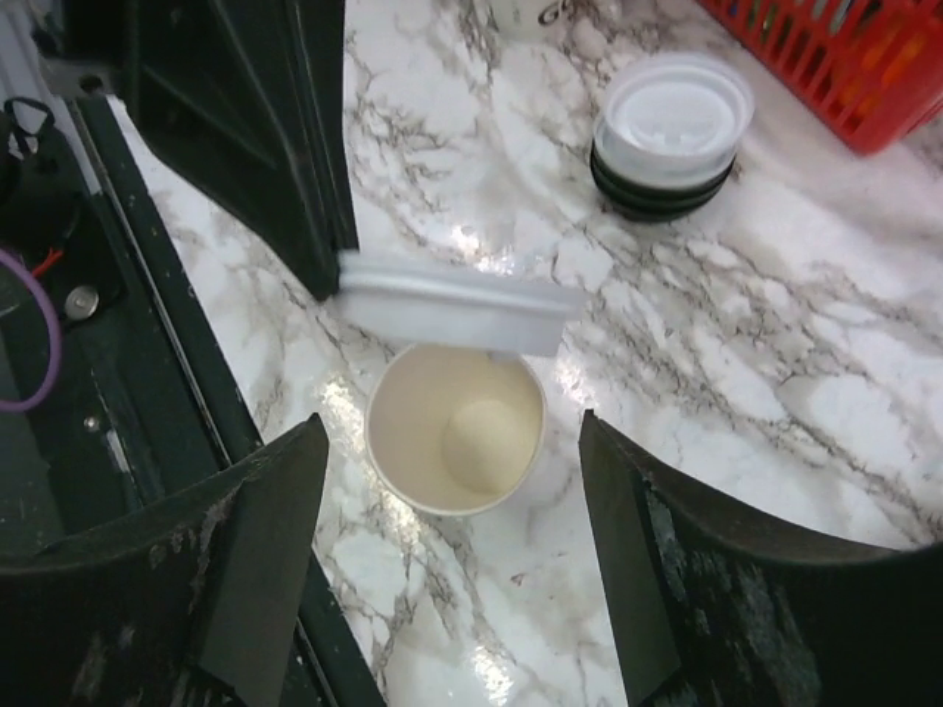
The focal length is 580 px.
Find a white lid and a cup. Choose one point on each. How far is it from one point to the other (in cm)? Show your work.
White lid: at (407, 301), depth ≈ 15.4 cm
Cup: at (528, 21), depth ≈ 46.3 cm
Gap in the image plane ≈ 26.3 cm
Depth gap = 46.3 - 15.4 = 30.9 cm
Total distance = √(gap in the image plane² + depth gap²) = √(26.3² + 30.9²) = 40.6 cm
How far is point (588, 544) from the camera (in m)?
0.352
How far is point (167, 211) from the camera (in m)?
0.479
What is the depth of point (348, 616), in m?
0.367
